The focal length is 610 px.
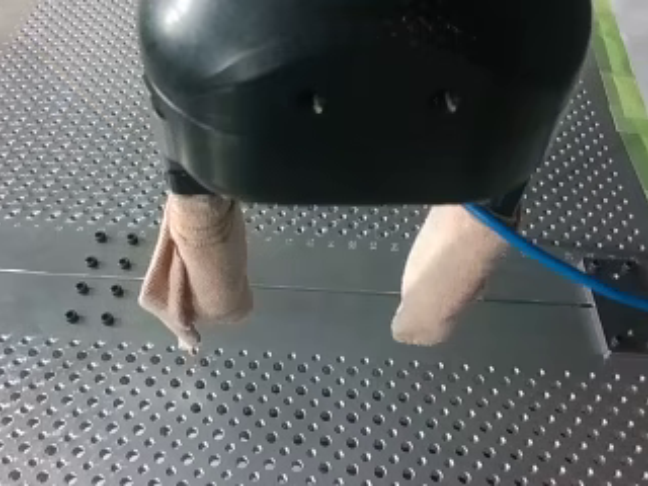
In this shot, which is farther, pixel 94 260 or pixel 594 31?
pixel 594 31

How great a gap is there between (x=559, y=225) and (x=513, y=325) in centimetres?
13.3

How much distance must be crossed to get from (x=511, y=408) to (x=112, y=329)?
327 millimetres

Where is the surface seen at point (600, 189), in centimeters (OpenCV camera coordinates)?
(27.9, -5.4, 64.1)

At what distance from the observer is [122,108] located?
0.697 meters

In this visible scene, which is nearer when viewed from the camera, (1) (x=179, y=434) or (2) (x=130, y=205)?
(1) (x=179, y=434)

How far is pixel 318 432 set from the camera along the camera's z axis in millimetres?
457

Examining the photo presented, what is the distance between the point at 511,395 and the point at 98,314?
0.345 m

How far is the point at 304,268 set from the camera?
0.558 m

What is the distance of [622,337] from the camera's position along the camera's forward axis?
52.0 centimetres

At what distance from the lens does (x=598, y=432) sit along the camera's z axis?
469mm

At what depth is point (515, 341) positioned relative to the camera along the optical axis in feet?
1.702

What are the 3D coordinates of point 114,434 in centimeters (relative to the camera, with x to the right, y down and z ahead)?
(-15.6, 14.2, 44.7)

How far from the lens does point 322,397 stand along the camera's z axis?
0.476 meters

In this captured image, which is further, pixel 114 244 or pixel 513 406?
pixel 114 244

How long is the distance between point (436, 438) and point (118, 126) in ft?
1.539

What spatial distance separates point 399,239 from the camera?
586 millimetres

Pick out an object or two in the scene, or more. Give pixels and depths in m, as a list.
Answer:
- smooth bolted strip [314, 304]: 0.533 m
